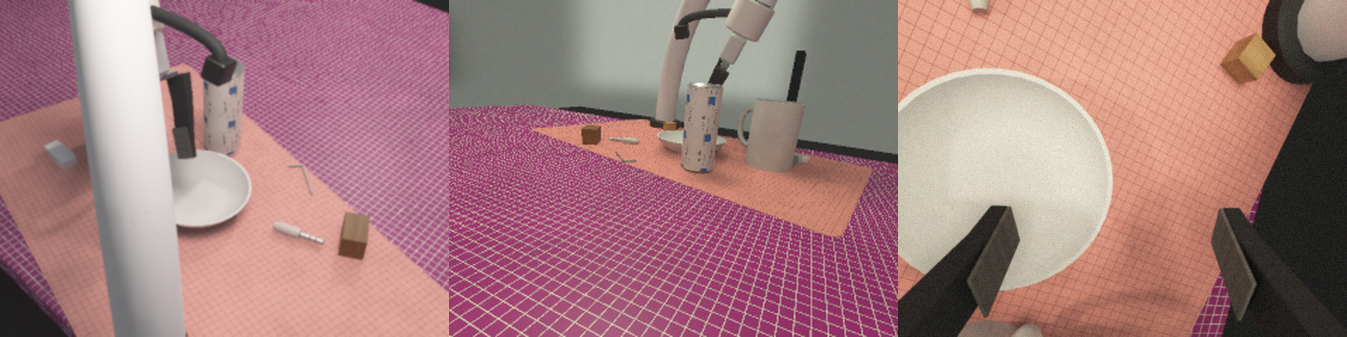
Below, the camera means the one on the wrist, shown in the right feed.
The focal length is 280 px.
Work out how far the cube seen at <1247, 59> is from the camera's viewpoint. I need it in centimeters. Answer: Approximately 20.7 cm.
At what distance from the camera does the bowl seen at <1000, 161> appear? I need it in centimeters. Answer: Maybe 19.0 cm.
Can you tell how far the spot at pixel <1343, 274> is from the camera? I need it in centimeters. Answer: 129.9 cm, roughly.
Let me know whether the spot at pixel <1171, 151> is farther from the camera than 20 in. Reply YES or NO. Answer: NO.
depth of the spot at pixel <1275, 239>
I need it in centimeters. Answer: Close to 114.8 cm.
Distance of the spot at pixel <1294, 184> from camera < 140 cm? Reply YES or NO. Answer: YES.
